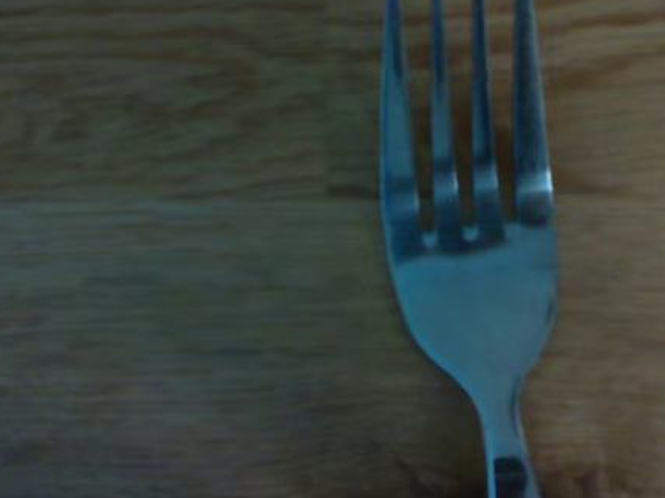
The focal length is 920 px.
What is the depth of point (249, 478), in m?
0.151
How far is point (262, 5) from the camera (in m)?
0.160
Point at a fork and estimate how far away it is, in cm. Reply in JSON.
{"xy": [474, 285], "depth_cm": 15.0}
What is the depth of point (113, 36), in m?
0.160
